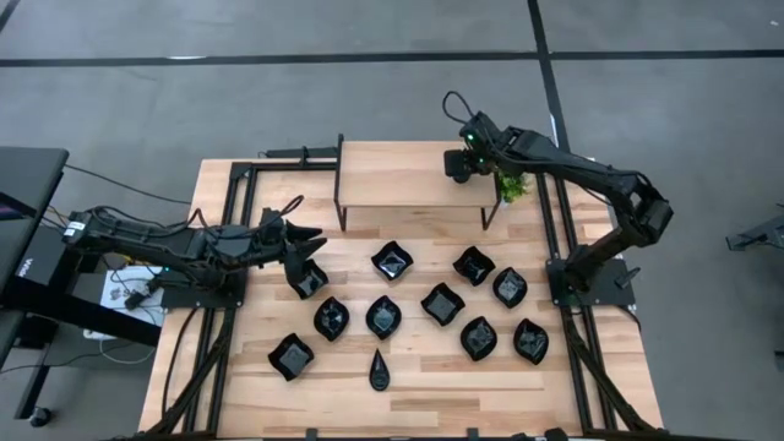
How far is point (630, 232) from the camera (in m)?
0.691
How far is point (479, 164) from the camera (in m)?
0.885
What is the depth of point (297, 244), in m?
0.779
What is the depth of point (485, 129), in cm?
78.3
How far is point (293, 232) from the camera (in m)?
0.832
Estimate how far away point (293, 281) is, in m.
0.759
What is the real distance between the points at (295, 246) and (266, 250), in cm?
5.8
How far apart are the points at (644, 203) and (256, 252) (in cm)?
72.4
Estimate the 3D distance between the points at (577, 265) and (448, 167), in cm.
37.1
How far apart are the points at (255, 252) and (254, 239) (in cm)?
3.0
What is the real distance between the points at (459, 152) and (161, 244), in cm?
64.9
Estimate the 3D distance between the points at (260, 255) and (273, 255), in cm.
2.6
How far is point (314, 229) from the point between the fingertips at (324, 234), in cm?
2.4
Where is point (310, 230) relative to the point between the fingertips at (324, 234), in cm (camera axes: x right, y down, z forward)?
-2.9, -0.8, -0.2
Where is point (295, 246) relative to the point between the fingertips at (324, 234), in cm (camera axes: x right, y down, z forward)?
-4.5, 2.2, -6.6
